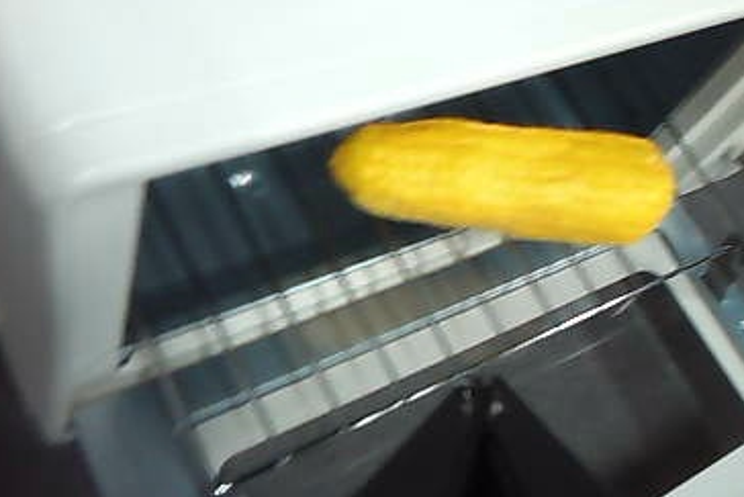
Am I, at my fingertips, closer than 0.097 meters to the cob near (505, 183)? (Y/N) N
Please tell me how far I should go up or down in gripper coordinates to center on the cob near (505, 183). 0.022 meters down
